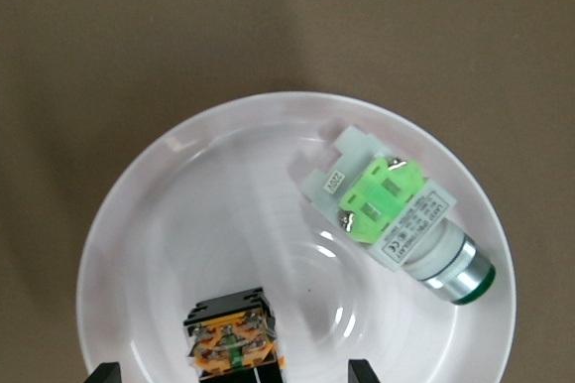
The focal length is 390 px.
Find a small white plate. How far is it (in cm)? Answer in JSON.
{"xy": [208, 218], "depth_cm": 17.3}
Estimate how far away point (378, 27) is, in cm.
16.3
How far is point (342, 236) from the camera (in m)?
0.173
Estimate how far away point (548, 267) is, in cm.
17.5
